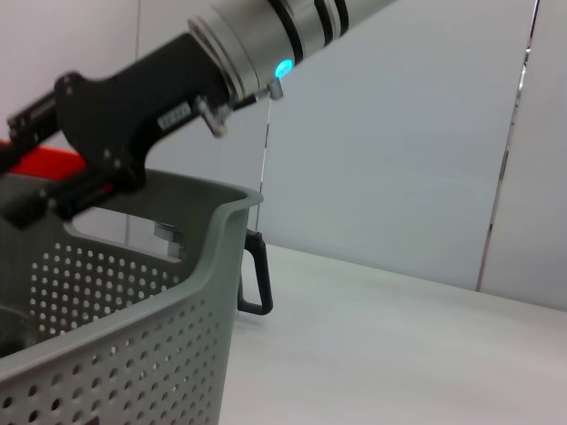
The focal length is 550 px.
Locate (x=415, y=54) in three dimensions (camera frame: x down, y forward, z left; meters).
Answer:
(-0.243, 0.860, -0.202)

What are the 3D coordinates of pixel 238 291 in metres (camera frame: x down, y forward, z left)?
(0.090, 0.624, 0.050)

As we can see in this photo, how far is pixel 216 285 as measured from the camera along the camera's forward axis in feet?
1.016

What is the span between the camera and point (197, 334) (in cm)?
30.4

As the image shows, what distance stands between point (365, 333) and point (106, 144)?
415 millimetres

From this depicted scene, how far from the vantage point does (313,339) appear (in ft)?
1.985

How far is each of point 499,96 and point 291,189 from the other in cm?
35.6

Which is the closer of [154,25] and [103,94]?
[103,94]

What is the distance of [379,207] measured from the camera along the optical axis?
2.990 ft

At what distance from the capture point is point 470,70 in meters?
0.835

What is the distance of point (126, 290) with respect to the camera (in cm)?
41.8

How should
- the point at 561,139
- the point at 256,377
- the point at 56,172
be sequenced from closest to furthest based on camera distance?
the point at 56,172, the point at 256,377, the point at 561,139

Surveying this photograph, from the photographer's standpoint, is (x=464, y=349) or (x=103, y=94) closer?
(x=103, y=94)

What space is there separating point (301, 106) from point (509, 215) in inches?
14.59

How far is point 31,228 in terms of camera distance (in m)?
0.441

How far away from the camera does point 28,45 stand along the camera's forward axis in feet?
1.539

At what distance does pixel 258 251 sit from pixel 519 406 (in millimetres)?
291

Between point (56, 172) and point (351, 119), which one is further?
point (351, 119)

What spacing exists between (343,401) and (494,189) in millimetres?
488

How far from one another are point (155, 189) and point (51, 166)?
0.094 m

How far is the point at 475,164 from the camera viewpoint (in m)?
0.850

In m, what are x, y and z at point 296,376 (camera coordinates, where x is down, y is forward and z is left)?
(0.154, 0.522, -0.012)

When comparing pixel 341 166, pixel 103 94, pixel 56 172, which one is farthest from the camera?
pixel 341 166
